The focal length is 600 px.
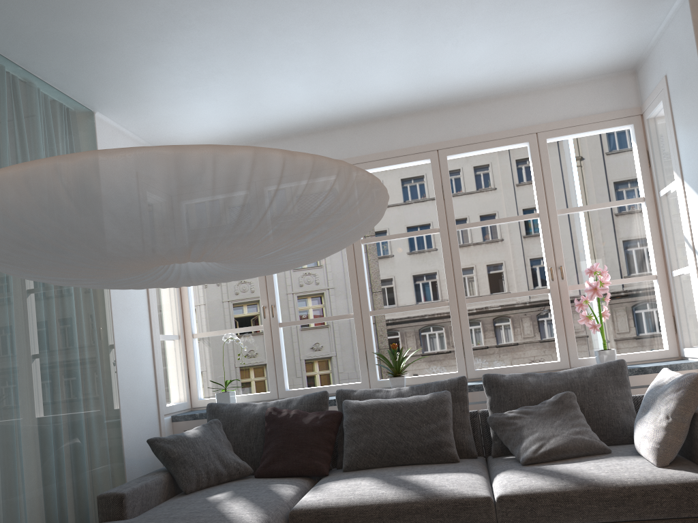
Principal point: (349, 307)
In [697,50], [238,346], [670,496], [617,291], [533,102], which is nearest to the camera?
[670,496]

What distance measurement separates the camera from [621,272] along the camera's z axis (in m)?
49.8

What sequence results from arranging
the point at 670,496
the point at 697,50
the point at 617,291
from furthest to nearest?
the point at 617,291 > the point at 697,50 > the point at 670,496

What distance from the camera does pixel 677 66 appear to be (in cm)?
343

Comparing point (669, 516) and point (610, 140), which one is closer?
point (669, 516)

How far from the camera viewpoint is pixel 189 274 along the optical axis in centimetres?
227

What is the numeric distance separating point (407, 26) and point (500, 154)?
5687cm

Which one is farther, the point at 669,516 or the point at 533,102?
the point at 533,102

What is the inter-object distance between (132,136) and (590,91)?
3190 millimetres

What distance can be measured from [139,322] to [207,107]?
4.84ft

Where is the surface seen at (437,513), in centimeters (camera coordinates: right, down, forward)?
(40, 92, 270)

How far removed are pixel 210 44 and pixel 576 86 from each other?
252 cm

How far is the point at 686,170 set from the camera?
349cm

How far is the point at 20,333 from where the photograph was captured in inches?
114

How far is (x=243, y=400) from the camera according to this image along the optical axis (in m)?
4.49

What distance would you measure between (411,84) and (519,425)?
7.39 ft

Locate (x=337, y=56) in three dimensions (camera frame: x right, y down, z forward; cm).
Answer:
(-6, -143, 343)

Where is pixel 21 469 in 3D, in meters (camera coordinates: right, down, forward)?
(-1.52, 0.76, 2.80)

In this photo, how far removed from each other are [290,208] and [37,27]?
6.66ft

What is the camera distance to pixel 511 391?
3513 millimetres

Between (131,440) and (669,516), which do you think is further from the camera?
(131,440)

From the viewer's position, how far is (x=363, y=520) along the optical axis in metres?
2.75

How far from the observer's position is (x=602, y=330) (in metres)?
3.89
